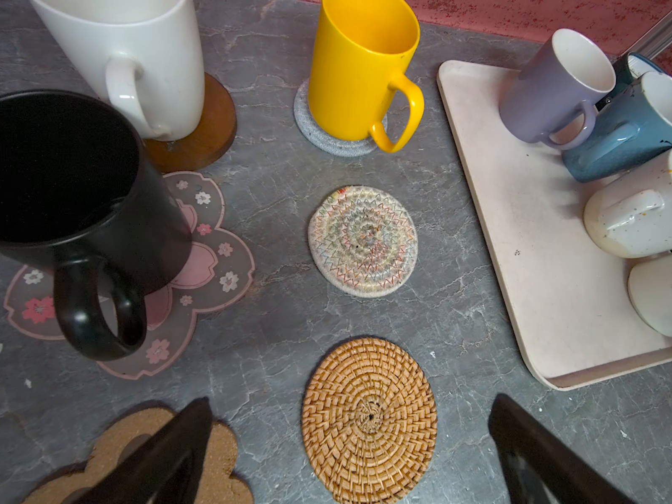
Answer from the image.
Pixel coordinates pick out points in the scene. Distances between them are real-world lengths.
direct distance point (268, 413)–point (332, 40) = 260 mm
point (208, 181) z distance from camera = 256 mm
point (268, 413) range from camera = 209 mm
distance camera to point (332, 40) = 210 mm
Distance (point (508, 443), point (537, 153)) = 395 mm
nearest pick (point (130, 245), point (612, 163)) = point (130, 245)
